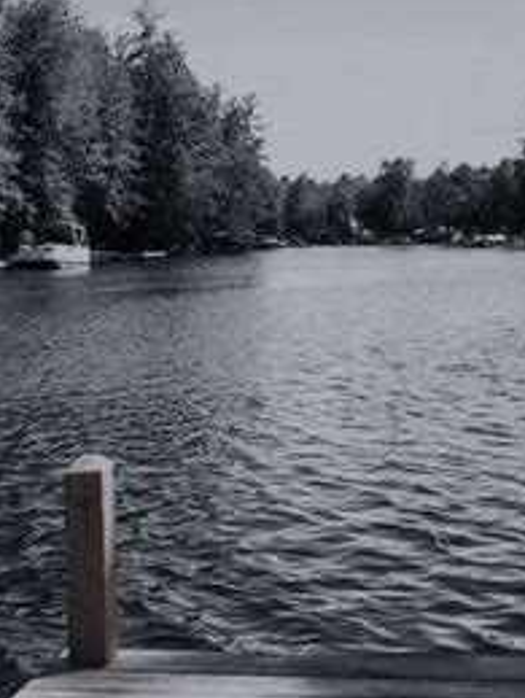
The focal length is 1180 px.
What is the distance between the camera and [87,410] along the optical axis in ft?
67.1

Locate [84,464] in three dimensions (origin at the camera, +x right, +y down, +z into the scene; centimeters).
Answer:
(-85, 54, 589)

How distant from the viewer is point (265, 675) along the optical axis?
575cm

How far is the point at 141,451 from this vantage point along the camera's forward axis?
17.3 metres

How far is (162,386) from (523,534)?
39.4 ft

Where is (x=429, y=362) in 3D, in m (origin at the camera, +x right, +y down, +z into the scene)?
(3.80, 0.29, 26.84)

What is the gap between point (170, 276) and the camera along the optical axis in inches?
2511

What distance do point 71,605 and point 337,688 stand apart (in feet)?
4.60

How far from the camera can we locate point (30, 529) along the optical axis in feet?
42.9

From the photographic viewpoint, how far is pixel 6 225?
257 feet

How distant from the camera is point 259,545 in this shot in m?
12.4

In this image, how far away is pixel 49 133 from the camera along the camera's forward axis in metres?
79.3

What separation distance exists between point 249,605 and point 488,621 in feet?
6.75

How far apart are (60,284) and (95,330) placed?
21875mm

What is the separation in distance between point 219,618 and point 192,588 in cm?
85

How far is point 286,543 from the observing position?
1246 cm

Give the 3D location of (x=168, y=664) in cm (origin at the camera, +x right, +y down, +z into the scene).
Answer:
(-44, 150, 600)

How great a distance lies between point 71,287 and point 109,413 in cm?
3319
